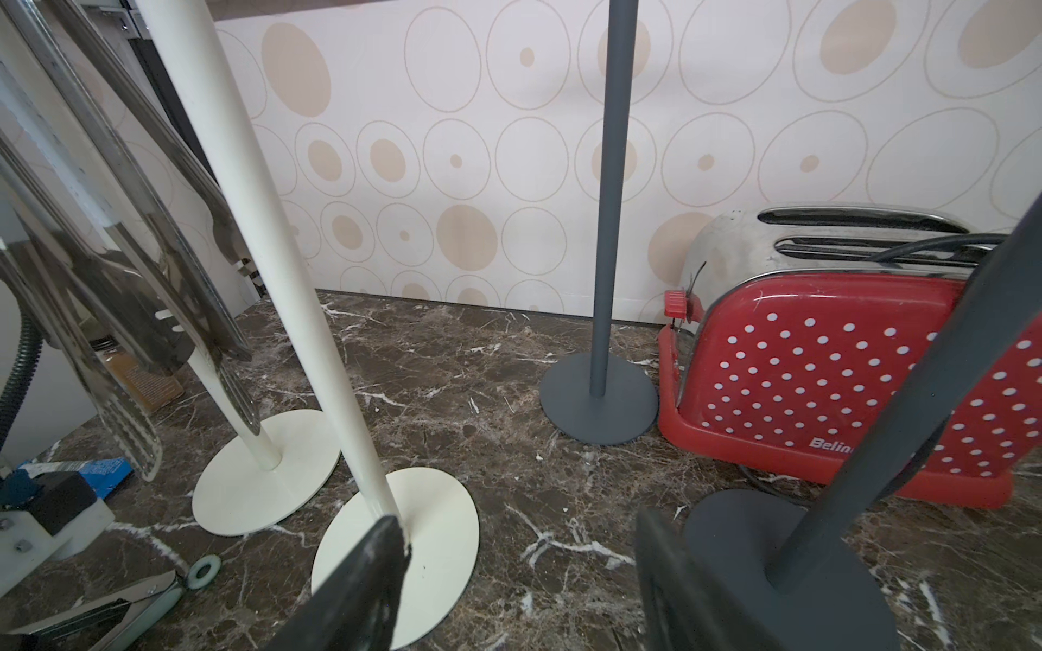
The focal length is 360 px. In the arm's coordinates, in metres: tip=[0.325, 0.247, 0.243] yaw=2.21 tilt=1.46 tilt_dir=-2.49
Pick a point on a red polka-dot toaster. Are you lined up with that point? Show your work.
Red polka-dot toaster: pixel (815, 326)
Going straight down, the gripper lands: below the image
Gap right in the image ≈ 0.208 m
Gap up in the image ≈ 0.171 m
Image right, in the arm's axes = (cos(yaw), sin(yaw)) = (cos(2.21), sin(2.21)) = (-0.597, 0.803)
Image up, in the arm's axes = (-sin(yaw), cos(yaw)) = (-0.803, -0.597)
Move = gap right × image right + gap up × image up = 0.208 × (-0.597, 0.803) + 0.171 × (-0.803, -0.597) = (-0.261, 0.065) m
Goal = tip + move = (0.325, 0.247) + (-0.261, 0.065) = (0.064, 0.312) m
Distance to move = √((-0.261)² + 0.065²) = 0.269 m
Lined up (within 0.02 m)? 0.269 ≥ 0.02, so no
